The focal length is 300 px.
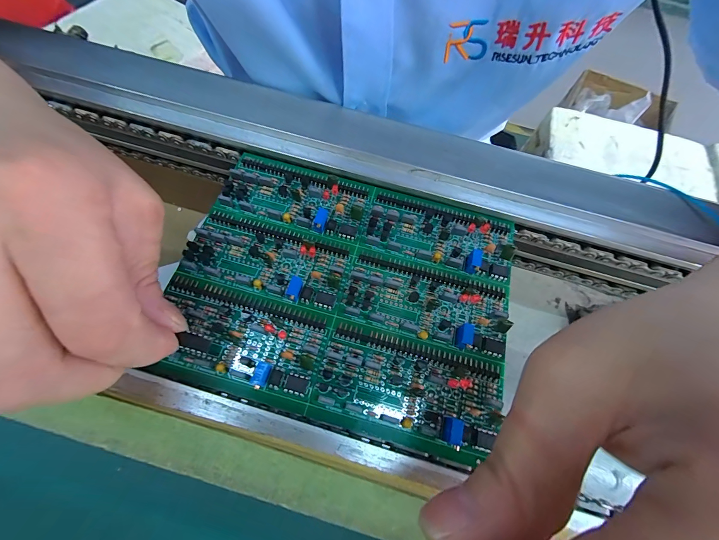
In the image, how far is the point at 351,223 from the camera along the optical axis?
16.9 cm

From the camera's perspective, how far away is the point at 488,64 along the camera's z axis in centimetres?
16.8

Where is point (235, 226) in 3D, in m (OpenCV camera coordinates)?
(-0.067, -0.023, 0.163)

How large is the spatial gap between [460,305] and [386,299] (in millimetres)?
38

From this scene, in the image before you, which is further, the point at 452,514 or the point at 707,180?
the point at 707,180

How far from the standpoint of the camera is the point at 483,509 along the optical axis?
2.83 inches

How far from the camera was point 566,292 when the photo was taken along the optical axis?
279 mm

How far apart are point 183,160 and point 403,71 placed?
0.158 m

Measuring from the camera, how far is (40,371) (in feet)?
0.263

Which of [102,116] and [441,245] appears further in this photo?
[102,116]

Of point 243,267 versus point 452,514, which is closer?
point 452,514

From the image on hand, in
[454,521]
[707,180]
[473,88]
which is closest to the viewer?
[454,521]

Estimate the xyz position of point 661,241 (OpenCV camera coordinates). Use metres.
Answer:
(0.165, -0.016, 0.166)

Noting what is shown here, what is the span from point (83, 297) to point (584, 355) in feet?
0.428

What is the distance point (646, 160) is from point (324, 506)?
70.4 centimetres

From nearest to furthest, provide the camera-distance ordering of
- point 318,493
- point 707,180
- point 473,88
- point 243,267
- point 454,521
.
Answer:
point 454,521, point 318,493, point 243,267, point 473,88, point 707,180

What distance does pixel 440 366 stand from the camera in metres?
0.141

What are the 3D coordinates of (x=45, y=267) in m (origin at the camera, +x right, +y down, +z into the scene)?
(-0.081, -0.001, 0.078)

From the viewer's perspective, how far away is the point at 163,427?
0.366 feet

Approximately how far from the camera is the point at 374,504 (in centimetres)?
10.6

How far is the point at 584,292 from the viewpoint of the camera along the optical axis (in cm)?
27.9

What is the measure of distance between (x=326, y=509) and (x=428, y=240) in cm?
12.7

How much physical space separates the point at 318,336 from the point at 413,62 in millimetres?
160
